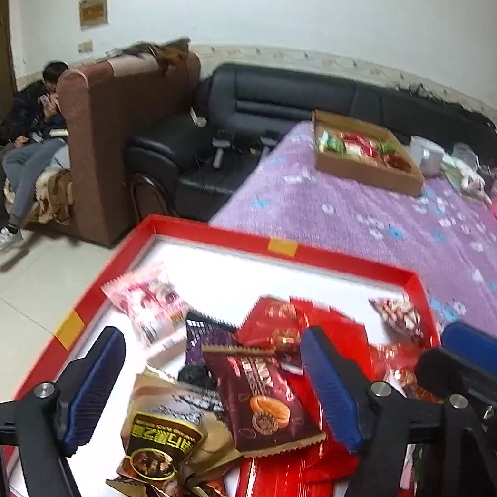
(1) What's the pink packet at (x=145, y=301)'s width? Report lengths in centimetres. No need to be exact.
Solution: 4
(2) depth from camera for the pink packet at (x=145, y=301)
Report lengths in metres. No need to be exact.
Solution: 0.19
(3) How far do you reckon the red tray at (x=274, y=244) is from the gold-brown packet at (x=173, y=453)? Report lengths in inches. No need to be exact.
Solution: 7
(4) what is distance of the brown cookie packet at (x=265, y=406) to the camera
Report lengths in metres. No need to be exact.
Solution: 0.12
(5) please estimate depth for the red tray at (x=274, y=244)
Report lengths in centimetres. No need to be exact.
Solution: 25
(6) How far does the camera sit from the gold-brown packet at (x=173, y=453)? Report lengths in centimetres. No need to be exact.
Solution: 10
